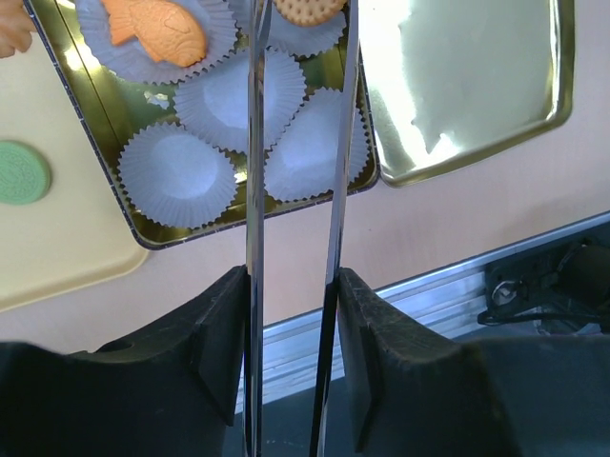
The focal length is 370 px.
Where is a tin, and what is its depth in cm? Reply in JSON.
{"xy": [107, 115], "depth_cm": 22.3}
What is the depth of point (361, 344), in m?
0.077
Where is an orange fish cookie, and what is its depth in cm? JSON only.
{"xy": [157, 30], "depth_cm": 22.2}
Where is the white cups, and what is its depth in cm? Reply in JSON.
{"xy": [179, 173], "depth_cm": 25.9}
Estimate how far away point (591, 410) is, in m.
0.030
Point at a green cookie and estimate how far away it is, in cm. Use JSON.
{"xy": [21, 171], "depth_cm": 25.0}
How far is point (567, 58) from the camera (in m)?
0.294
